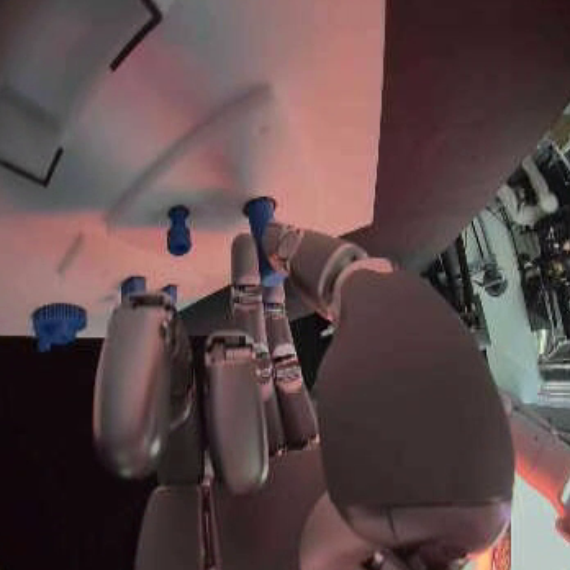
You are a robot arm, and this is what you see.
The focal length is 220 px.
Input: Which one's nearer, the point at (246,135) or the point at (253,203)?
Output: point at (246,135)
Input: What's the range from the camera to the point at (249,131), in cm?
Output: 9.4
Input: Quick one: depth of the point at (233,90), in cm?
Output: 7.7
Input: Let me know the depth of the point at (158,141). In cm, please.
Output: 8.4
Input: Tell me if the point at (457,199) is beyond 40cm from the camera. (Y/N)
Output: N
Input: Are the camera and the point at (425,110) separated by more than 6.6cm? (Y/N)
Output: Y
